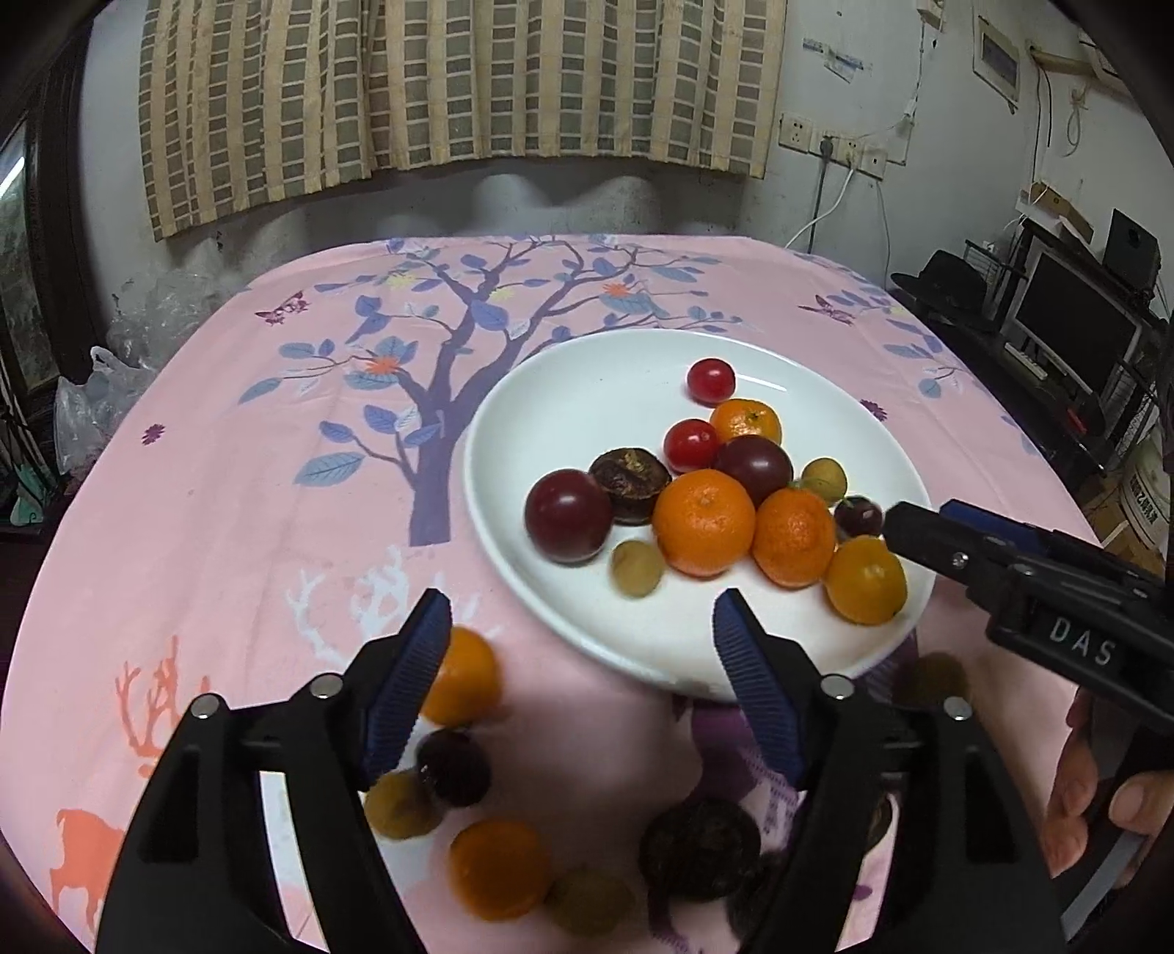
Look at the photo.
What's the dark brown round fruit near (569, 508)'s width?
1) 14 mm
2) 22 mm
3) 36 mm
3
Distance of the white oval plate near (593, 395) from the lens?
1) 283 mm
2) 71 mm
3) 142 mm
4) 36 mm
1
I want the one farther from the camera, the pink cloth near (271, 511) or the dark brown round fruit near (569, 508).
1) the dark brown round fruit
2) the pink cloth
2
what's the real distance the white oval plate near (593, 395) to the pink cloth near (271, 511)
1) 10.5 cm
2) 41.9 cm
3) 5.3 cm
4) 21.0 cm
4
